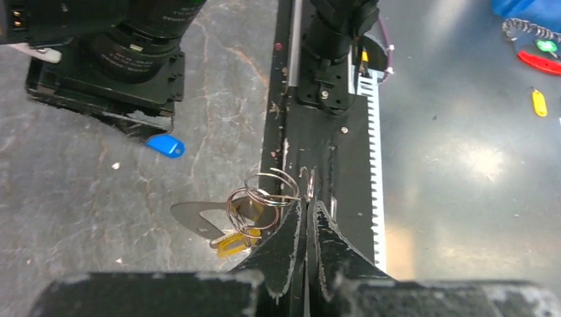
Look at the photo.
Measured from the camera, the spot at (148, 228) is 0.377 m away.
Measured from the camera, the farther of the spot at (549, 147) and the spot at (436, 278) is the spot at (549, 147).
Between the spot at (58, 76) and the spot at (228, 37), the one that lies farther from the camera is the spot at (228, 37).
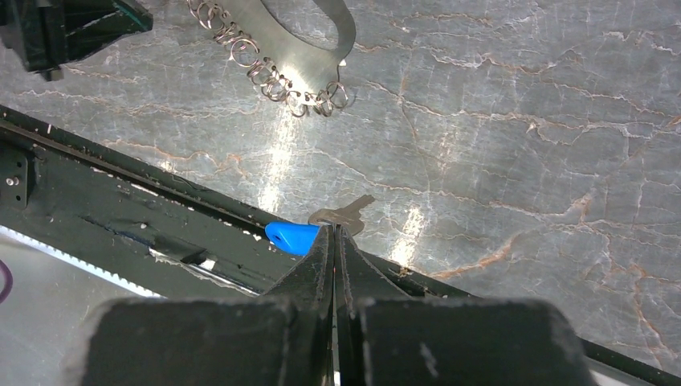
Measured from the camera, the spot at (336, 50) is 0.281 m away.
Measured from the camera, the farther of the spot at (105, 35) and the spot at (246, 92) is the spot at (246, 92).
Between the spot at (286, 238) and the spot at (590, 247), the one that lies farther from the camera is the spot at (590, 247).
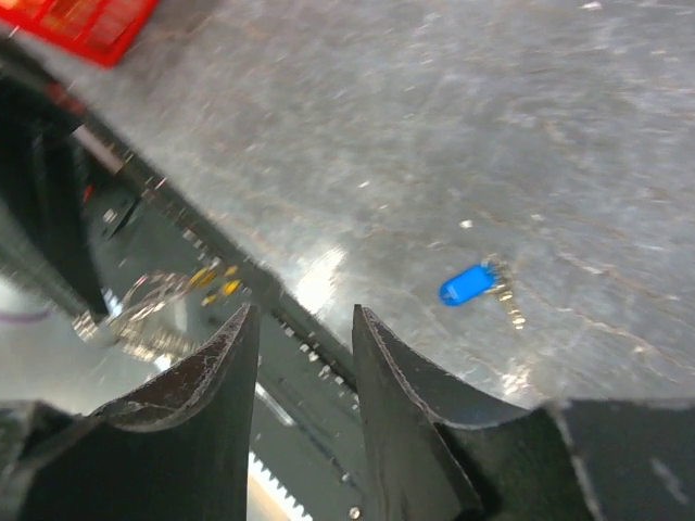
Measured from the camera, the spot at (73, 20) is 0.465 m away.
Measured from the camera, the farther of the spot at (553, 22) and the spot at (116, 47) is the spot at (116, 47).
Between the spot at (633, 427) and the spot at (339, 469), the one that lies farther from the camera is the spot at (339, 469).
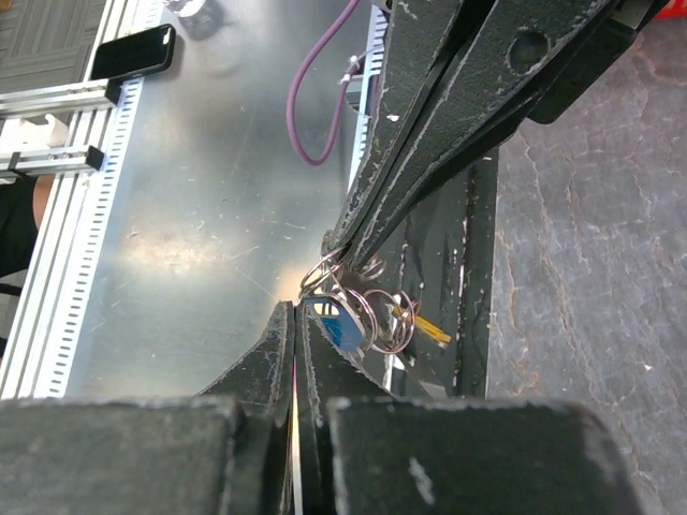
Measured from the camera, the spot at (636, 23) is 0.122 m away.
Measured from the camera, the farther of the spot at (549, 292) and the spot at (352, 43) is the spot at (352, 43).
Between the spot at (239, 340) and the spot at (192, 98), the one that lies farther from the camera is the spot at (192, 98).
